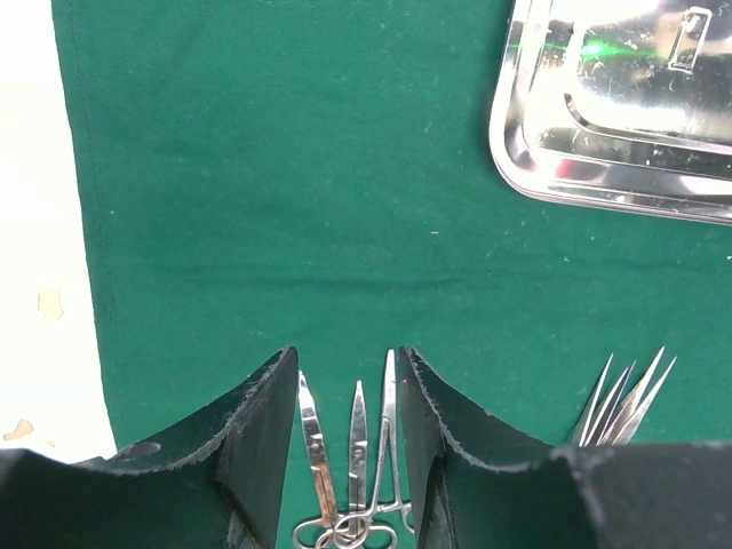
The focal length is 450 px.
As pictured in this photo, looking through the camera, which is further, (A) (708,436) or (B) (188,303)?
(A) (708,436)

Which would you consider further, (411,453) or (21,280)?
(21,280)

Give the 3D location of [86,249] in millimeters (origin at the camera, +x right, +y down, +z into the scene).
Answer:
(-138, -14, 212)

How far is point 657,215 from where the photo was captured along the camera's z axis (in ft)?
0.781

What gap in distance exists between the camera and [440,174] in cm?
22.0

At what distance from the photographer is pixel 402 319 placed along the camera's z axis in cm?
24.3

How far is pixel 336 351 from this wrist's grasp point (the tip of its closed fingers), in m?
0.099

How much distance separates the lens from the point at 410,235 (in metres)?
0.228

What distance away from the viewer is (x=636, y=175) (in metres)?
0.230

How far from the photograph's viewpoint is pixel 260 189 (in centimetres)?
21.2

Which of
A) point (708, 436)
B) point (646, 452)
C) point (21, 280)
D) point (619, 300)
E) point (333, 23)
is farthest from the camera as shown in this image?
point (708, 436)

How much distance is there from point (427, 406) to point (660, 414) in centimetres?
27.0

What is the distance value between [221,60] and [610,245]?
21.7 cm

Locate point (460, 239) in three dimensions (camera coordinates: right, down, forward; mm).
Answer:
(45, -20, 232)

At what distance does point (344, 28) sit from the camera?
194mm

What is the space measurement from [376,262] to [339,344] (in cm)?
5.1

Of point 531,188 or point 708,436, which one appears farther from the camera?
point 708,436

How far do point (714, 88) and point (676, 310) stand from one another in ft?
0.400

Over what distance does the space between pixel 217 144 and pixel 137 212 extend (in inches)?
1.98

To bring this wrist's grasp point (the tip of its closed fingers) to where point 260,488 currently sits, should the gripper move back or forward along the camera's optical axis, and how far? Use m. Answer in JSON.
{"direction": "back", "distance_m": 0.059}

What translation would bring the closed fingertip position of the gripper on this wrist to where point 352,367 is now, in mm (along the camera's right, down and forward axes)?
(-3, 26, 102)

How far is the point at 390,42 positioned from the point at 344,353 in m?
0.156

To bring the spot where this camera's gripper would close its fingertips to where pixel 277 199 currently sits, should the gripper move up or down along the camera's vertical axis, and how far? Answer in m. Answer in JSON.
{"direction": "up", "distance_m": 0.062}

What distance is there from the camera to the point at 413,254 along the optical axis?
0.761 feet

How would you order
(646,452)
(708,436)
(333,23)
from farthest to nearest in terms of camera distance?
(708,436), (333,23), (646,452)

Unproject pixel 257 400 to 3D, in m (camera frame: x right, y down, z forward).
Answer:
(-0.025, 0.026, 0.096)

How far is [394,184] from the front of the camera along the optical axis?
21.9 cm
